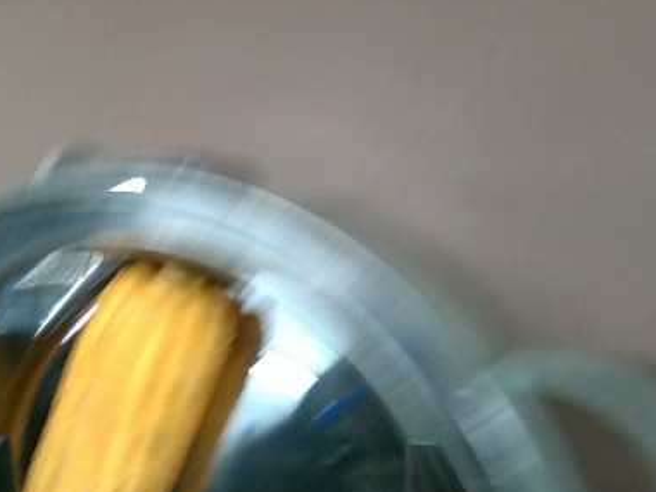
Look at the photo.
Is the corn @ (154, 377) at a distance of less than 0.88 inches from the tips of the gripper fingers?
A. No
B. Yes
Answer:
A.
